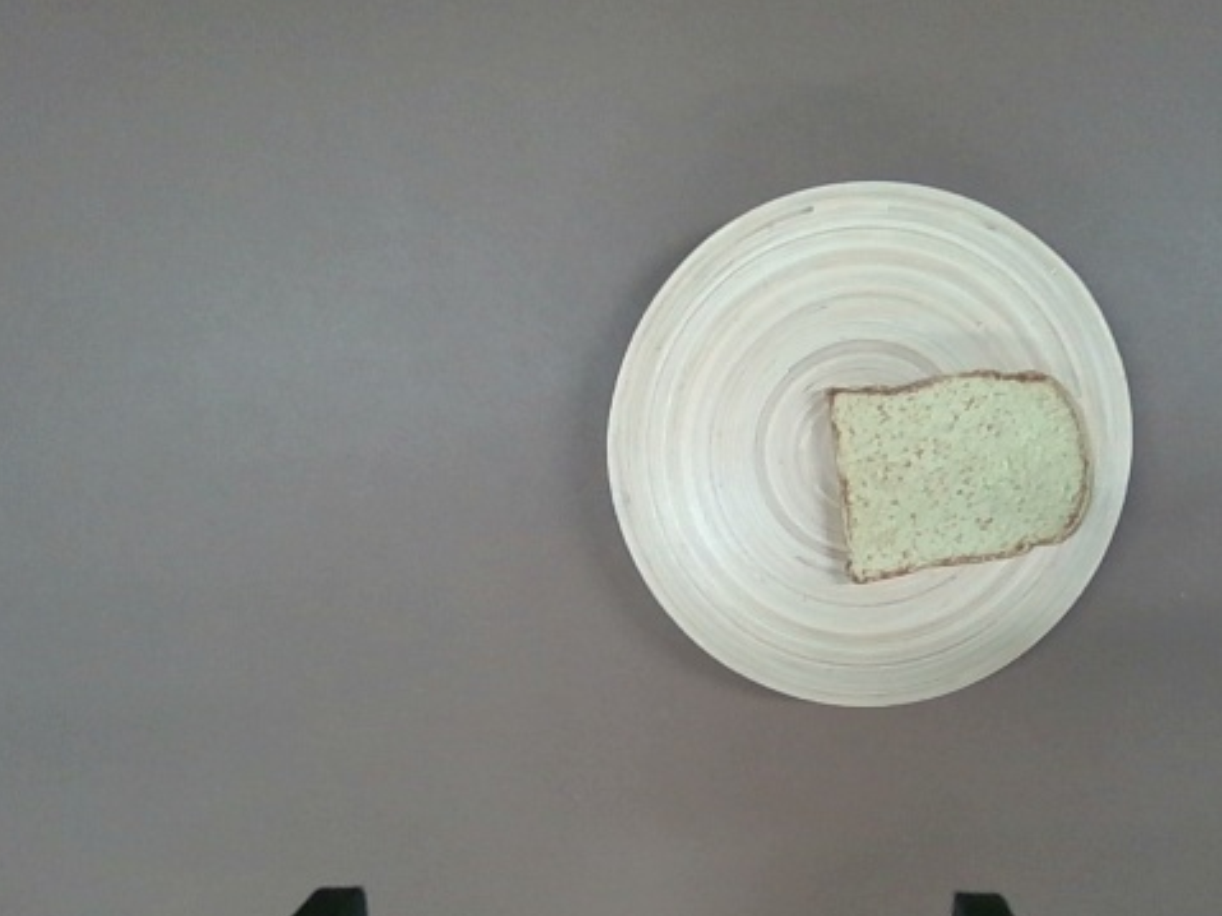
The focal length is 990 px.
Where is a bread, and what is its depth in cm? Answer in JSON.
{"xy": [960, 465], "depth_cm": 57.6}
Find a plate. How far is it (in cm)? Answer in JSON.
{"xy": [843, 284], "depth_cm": 57.3}
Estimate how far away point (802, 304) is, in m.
0.578
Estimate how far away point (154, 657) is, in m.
0.644
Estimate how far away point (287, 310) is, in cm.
60.5
